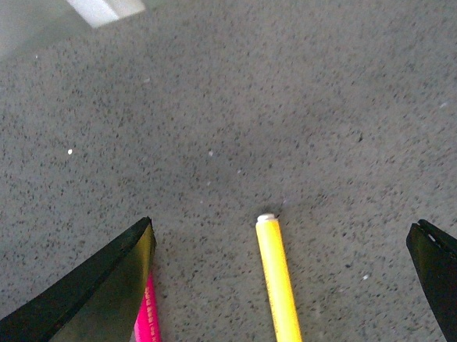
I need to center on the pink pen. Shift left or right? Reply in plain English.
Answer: Left!
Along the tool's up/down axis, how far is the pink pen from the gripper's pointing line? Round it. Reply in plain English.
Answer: Jog 13 cm down.
